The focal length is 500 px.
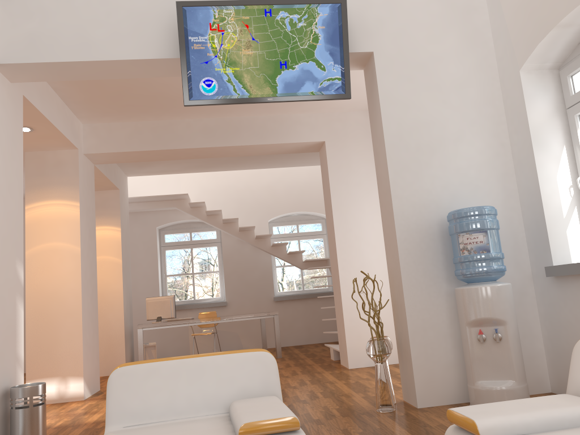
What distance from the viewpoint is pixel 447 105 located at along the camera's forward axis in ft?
14.4

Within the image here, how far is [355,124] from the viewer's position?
6.88 metres

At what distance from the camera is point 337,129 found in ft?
22.5

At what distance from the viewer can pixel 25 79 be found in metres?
4.32

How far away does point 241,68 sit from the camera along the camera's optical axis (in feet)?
13.5

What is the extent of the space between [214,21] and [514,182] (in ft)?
9.36

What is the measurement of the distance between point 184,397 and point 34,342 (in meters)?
4.00

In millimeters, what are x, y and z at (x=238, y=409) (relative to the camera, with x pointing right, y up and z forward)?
(-245, -918, 2405)

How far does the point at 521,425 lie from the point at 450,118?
3.05 meters

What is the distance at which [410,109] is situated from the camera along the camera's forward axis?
14.2 feet

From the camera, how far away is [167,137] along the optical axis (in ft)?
21.6

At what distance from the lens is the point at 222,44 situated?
4.07 m

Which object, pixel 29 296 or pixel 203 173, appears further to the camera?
pixel 203 173

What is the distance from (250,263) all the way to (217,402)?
304 inches

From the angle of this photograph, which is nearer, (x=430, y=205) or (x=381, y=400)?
(x=381, y=400)

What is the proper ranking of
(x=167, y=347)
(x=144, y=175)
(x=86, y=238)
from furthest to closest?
(x=167, y=347) → (x=144, y=175) → (x=86, y=238)

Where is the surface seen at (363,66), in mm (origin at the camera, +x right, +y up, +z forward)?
(687, 1403, 4668)

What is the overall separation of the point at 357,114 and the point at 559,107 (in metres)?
3.10

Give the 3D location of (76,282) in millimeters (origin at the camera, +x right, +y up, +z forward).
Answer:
(-2530, -769, 5960)

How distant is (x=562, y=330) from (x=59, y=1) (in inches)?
190

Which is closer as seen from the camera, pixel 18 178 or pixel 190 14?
pixel 190 14

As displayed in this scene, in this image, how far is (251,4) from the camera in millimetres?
4058

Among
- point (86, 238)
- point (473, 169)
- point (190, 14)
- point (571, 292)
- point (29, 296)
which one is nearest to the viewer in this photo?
point (571, 292)
